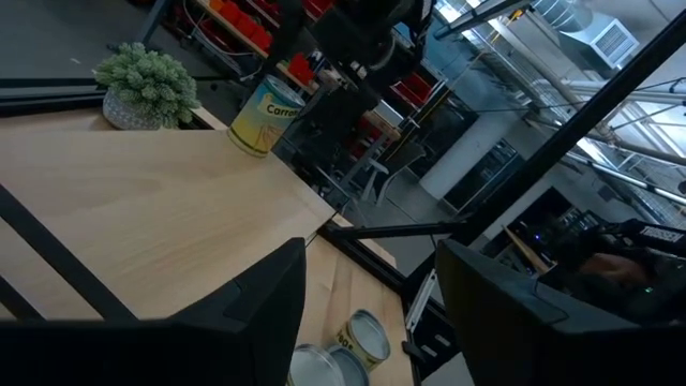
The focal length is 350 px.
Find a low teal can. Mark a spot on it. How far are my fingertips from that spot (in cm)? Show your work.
Where the fingertips would meet: at (377, 257), depth ≈ 11.0 cm
Low teal can: at (270, 112), depth ≈ 46.3 cm
Ahead = object depth - fingertip depth = 46.3 - 11.0 = 35.3 cm
Right of the fingertips ≈ -10.9 cm
Down from the fingertips ≈ -13.2 cm
Total distance = sqrt(ahead^2 + right^2 + down^2) = sqrt(35.3^2 + (-10.9)^2 + (-13.2)^2) = 39.2 cm
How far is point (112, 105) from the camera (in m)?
0.555
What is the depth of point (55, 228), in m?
0.209
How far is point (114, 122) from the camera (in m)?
0.572
